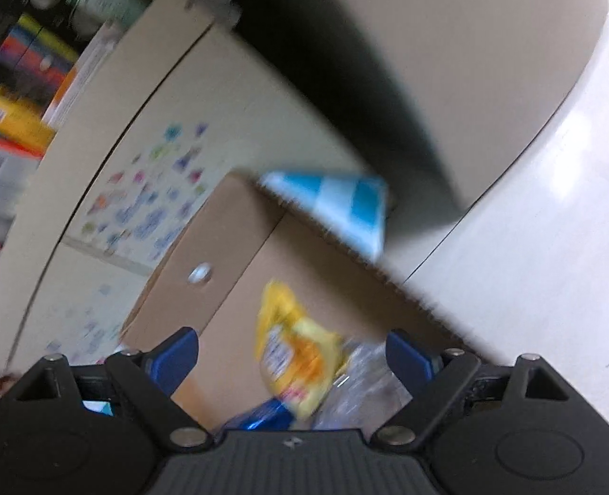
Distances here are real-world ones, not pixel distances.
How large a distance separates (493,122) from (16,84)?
540 mm

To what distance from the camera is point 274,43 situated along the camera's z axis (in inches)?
17.39

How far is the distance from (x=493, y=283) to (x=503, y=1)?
1.168ft

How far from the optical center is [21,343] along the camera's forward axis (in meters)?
0.342

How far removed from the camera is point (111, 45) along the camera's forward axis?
23.6cm

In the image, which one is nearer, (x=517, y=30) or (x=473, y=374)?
(x=473, y=374)

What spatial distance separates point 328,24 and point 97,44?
21.9 cm

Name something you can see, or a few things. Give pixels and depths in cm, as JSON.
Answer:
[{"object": "yellow packet", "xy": [292, 354], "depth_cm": 21.1}]

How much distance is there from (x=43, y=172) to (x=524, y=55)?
532mm

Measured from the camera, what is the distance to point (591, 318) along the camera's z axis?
1.104 ft

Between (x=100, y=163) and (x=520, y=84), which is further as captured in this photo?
(x=520, y=84)

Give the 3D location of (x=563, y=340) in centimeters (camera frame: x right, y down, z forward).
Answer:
(33.6, 11.8, 35.2)

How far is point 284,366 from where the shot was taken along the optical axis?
8.50 inches

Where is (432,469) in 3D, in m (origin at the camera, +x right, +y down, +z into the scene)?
(0.022, 0.037, 0.047)

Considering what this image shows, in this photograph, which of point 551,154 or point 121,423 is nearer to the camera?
point 121,423

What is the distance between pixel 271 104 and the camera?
0.335 metres

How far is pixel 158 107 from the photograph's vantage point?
0.281m

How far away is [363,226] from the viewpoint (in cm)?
42.1
